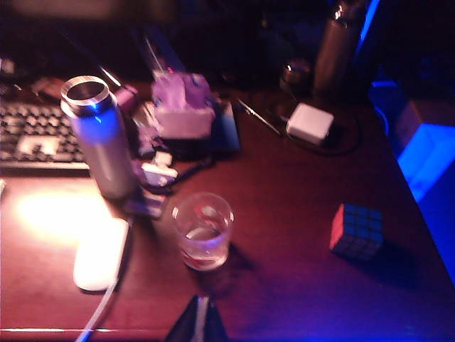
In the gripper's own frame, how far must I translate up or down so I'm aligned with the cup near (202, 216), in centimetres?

down by 22.1 cm

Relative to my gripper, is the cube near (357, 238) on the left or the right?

right

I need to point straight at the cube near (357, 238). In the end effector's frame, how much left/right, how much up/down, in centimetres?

right by 18.4 cm, down by 22.7 cm

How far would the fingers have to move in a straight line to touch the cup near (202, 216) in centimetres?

40.2 cm

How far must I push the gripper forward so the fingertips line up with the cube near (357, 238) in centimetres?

29.5 cm

